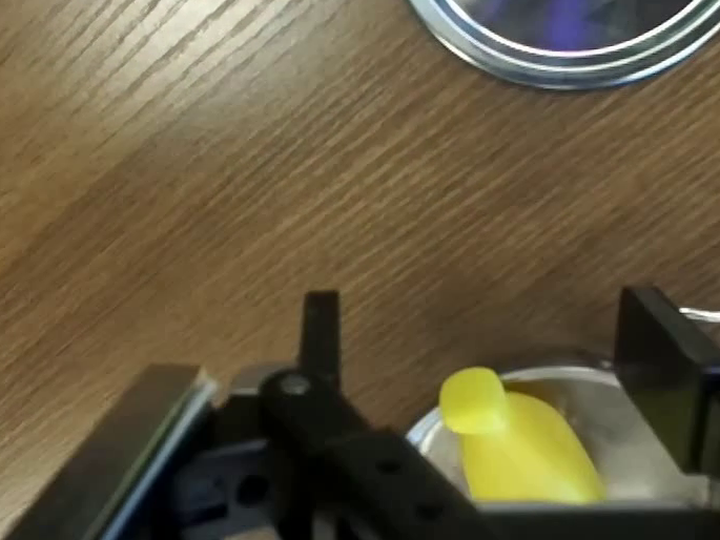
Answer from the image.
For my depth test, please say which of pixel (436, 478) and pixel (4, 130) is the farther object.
pixel (4, 130)

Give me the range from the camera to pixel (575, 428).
21.1 centimeters

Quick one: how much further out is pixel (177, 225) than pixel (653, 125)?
3.1 centimeters

